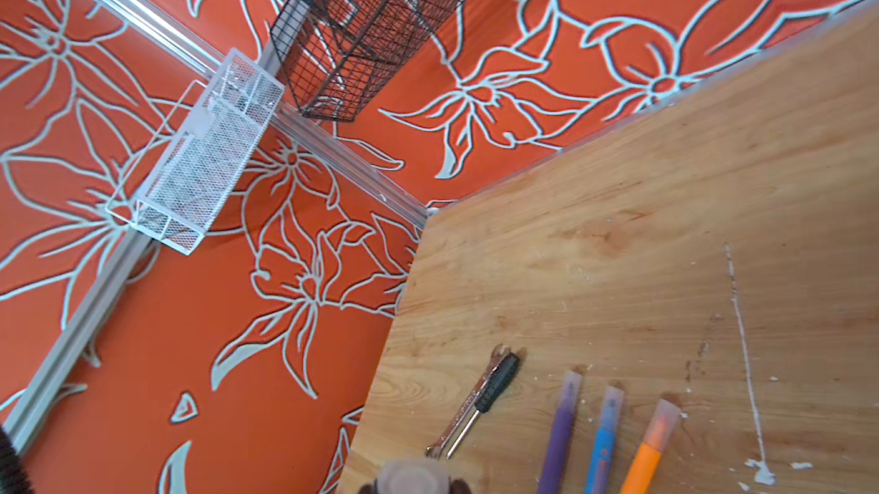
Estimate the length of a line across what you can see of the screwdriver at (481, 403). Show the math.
Real size: about 14.0 cm
Opposite edges: (447, 452), (517, 355)
Size in the image = sqrt((517 - 447)^2 + (452 - 355)^2) = 120 px
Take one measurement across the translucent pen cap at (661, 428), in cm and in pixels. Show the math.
Real size: about 3.5 cm
Opposite edges: (653, 448), (672, 403)
Size in the image = sqrt((672 - 653)^2 + (448 - 403)^2) = 49 px
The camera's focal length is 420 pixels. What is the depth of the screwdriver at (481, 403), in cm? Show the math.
Depth = focal length * real size / size in the image = 420 * 14.0 / 120 = 49.0 cm
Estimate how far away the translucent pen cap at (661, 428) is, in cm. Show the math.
Depth = focal length * real size / size in the image = 420 * 3.5 / 49 = 30.0 cm
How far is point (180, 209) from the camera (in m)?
0.523
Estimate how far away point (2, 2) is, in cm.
58.6
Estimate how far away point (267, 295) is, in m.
0.719
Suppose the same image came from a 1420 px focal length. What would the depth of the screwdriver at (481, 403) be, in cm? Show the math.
Depth = focal length * real size / size in the image = 1420 * 14.0 / 120 = 165.7 cm
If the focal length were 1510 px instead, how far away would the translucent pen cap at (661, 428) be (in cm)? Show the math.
Depth = focal length * real size / size in the image = 1510 * 3.5 / 49 = 107.9 cm
